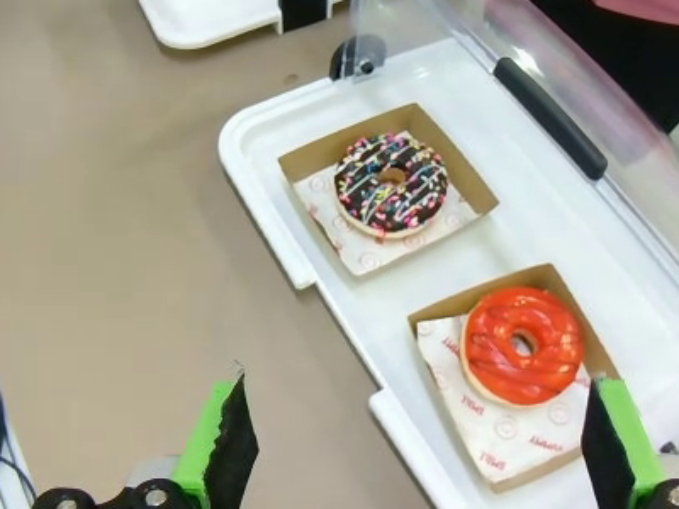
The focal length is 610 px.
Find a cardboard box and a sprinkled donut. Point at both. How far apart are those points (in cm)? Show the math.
Cardboard box: at (319, 155), depth ≈ 52.2 cm
Sprinkled donut: at (391, 177), depth ≈ 50.0 cm
Gap across the image ≈ 6.5 cm
Depth gap = 52.2 − 50.0 = 2.2 cm
Straight-line distance = √(gap across the image² + depth gap²) = √(6.5² + 2.2²) = 6.9 cm
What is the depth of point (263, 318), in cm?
46.4
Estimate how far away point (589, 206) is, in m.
0.554
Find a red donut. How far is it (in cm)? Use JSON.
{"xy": [523, 345], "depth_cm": 44.7}
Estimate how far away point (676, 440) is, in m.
0.436
